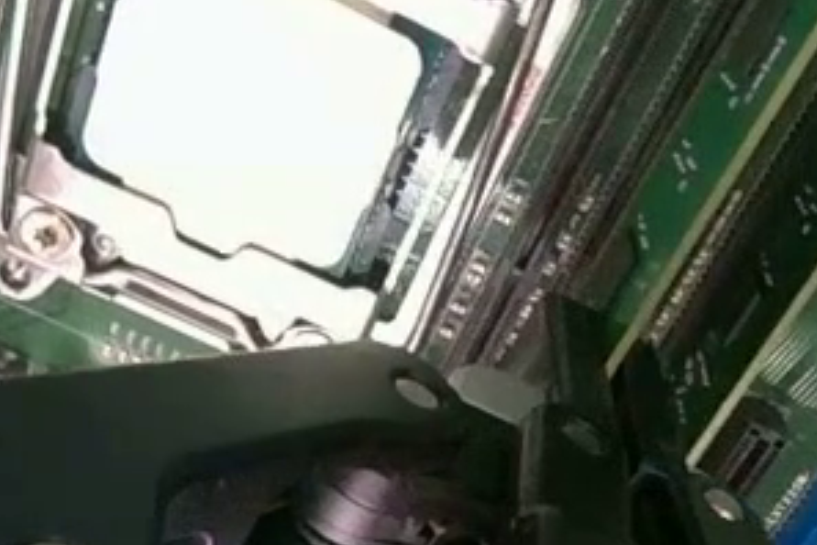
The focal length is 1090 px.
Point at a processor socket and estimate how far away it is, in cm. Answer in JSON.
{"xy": [295, 42], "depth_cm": 15.4}
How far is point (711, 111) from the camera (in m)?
0.16
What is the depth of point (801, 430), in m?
0.19
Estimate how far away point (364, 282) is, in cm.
17.4
